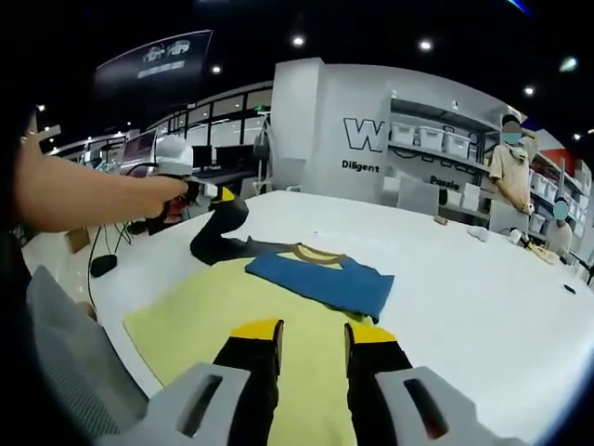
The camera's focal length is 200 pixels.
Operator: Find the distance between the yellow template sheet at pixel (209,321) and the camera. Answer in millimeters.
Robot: 252
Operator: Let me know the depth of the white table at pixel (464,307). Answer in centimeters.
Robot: 28.8
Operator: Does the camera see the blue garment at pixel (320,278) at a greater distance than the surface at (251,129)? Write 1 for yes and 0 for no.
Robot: 0
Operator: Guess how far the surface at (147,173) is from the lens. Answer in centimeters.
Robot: 48.5
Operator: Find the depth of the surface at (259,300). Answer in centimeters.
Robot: 31.1
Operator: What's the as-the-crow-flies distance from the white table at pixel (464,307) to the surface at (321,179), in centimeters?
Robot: 266.0
